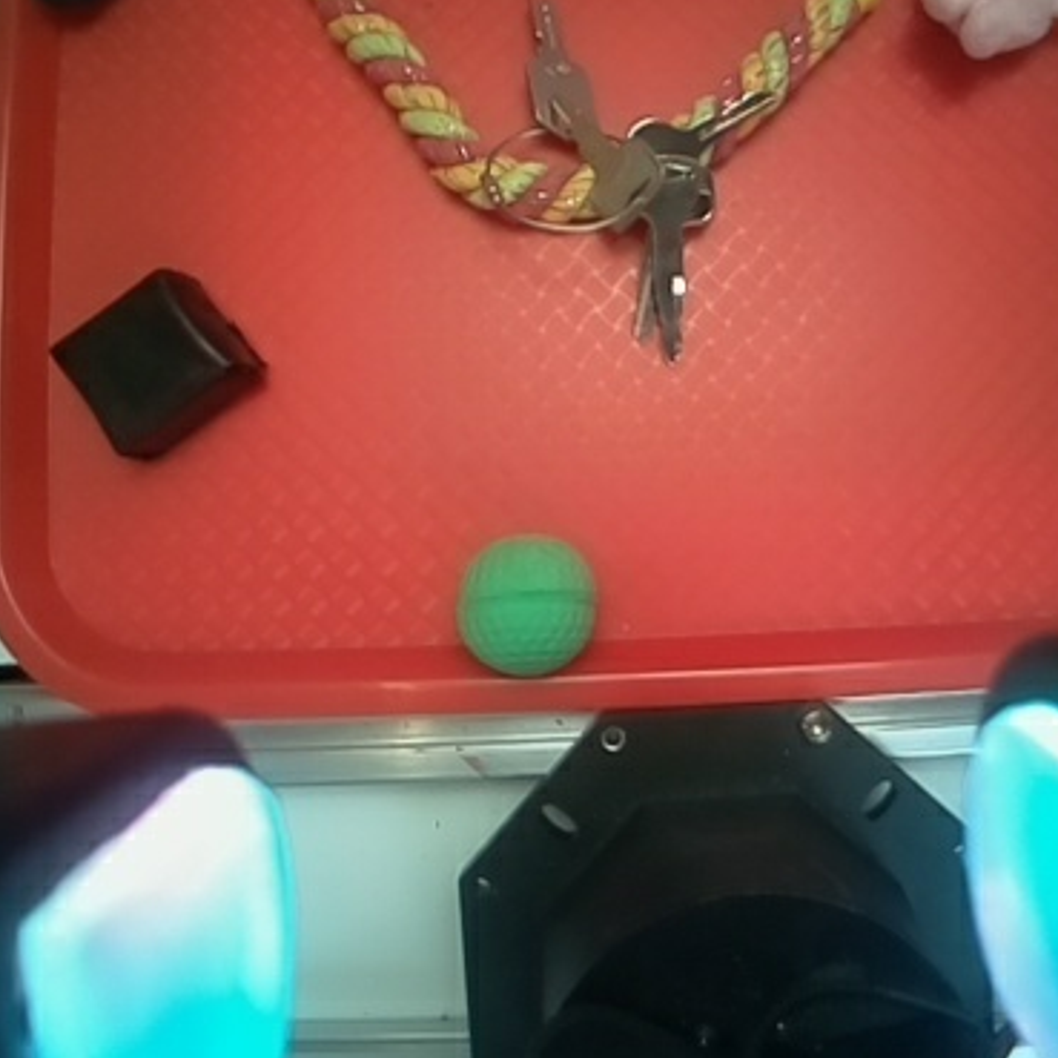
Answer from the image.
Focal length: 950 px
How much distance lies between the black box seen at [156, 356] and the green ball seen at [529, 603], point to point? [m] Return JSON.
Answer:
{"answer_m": 0.135}
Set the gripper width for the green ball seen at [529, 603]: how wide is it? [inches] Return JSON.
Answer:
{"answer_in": 1.5}
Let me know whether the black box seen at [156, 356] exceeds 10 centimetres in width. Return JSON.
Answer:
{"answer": false}
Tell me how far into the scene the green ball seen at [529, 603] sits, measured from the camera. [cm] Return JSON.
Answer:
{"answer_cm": 26.3}
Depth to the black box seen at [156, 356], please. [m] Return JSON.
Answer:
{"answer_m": 0.278}
